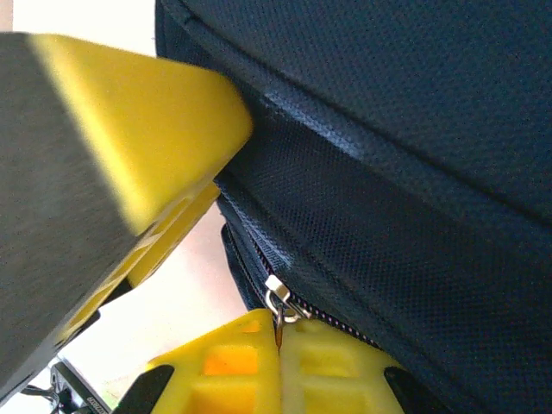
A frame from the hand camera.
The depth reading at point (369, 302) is 7.4 cm.
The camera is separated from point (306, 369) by 6.8 cm.
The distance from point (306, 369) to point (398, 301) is 2.4 cm.
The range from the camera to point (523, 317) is 6.1 cm.
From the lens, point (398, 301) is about 7.1 cm away.
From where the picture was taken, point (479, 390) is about 6.2 cm away.
